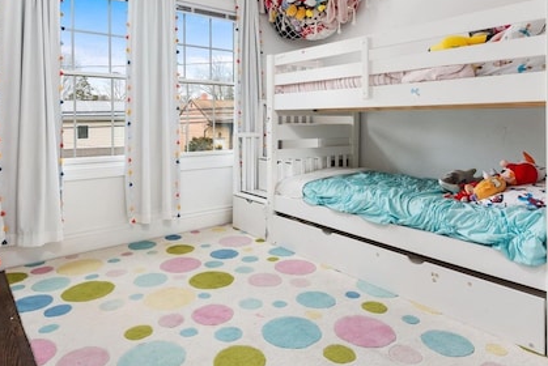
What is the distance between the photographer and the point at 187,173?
362 cm

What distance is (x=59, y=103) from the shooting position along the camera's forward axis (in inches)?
110

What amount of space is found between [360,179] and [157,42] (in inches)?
75.2

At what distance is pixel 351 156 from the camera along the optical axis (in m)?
3.79

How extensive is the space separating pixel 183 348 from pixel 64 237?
170 centimetres

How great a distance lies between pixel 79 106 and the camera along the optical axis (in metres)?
3.09

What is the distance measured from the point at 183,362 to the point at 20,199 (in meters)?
1.76

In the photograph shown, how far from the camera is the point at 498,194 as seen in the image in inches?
85.2

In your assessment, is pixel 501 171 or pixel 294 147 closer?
pixel 501 171

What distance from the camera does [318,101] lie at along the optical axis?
111 inches

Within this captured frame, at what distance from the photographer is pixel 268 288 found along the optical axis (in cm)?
245

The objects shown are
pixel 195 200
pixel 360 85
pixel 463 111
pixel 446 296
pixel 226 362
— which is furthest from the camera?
pixel 195 200

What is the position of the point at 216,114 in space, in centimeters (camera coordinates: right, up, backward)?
(-54, 65, -381)

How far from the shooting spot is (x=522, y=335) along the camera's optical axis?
1.85m

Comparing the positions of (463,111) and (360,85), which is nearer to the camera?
(360,85)

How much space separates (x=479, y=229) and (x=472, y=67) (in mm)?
804

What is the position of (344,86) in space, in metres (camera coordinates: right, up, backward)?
(0.47, 0.64, -2.70)

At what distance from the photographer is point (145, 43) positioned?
3.10 meters

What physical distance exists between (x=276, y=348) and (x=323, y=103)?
162 cm

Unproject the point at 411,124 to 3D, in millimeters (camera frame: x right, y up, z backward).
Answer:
(1133, 487, -3388)

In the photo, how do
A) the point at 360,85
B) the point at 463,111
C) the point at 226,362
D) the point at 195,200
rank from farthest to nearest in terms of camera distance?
the point at 195,200 > the point at 463,111 > the point at 360,85 > the point at 226,362

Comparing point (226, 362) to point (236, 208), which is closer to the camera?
point (226, 362)

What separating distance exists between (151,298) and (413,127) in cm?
239
